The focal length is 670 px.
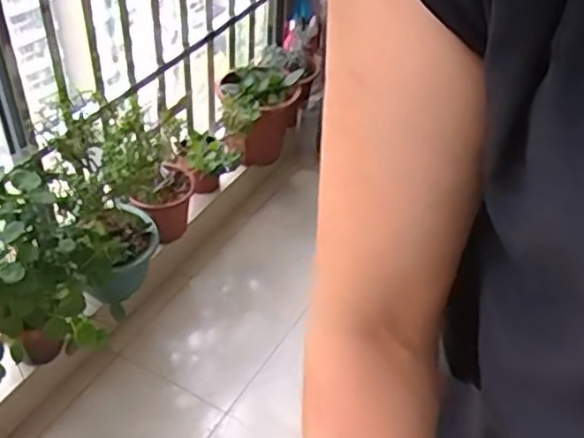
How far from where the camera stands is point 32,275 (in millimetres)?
1071

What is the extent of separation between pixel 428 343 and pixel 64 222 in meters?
1.064

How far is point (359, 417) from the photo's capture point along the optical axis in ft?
1.144

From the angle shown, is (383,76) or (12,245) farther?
(12,245)

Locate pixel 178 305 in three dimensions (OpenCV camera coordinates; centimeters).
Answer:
(-28.5, 21.8, 163.5)

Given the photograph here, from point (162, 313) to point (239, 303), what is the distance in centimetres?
28.0

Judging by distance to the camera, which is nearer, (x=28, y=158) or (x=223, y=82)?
(x=28, y=158)

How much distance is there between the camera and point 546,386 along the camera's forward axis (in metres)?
0.284

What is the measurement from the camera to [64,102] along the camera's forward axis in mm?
1229

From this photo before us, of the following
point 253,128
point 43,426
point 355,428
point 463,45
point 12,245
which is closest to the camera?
point 463,45

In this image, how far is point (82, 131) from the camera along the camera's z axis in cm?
125.7

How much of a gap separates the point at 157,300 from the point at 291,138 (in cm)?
68.1

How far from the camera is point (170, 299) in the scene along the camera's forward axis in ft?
5.296

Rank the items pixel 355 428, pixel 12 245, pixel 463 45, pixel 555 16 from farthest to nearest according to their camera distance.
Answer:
pixel 12 245
pixel 355 428
pixel 463 45
pixel 555 16

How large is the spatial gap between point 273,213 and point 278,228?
4.4 centimetres

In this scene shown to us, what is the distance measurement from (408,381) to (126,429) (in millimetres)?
1157

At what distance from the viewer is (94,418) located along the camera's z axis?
4.447ft

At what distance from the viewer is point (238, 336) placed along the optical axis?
157.9 centimetres

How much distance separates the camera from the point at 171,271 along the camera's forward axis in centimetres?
165.3

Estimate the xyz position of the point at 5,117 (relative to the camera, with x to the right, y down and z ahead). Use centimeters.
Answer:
(-60.8, -21.8, 137.5)

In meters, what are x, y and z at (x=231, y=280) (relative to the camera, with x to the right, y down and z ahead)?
(-0.163, 0.164, 1.757)

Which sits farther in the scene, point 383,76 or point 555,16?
point 383,76

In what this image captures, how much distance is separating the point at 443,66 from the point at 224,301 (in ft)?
5.159
